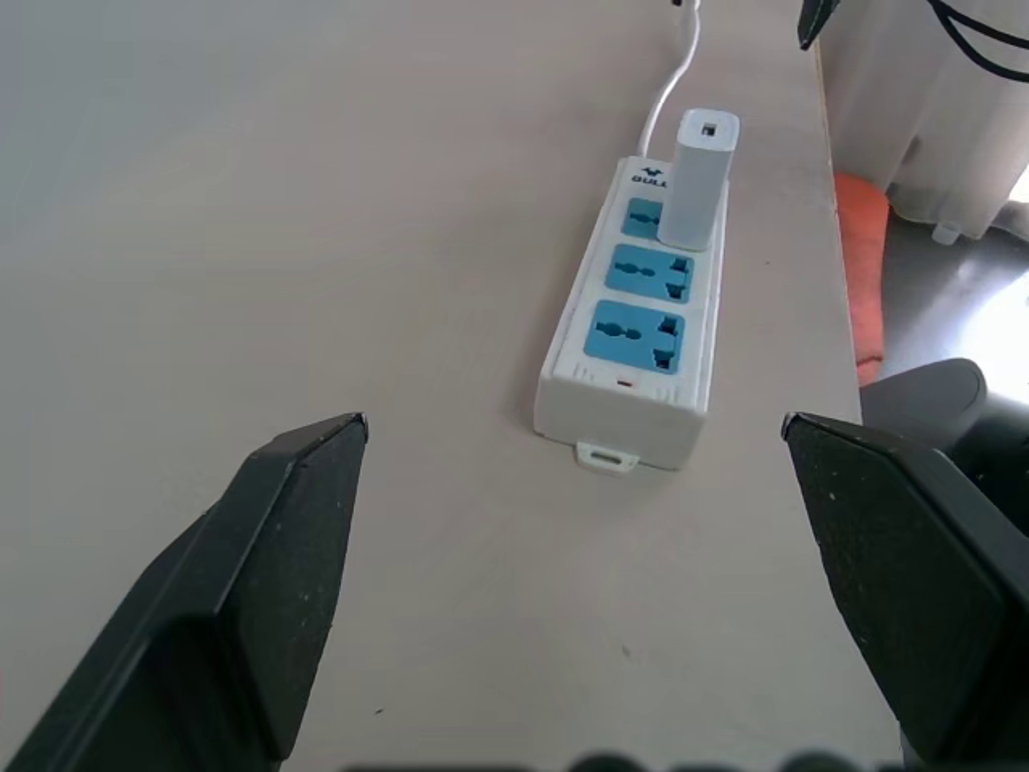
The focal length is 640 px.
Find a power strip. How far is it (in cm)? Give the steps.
Pixel: (623, 390)
Edges: (569, 296), (714, 343)
Size in pixels = √((714 - 569)² + (343 - 296)²) = 152 px
Real size ≈ 5.3 cm
Distance = focal length × real size / size in pixels = 640 × 5.3 / 152 = 22.3 cm
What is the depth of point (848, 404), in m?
0.242
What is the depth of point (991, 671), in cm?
6.0
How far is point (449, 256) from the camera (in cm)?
28.9
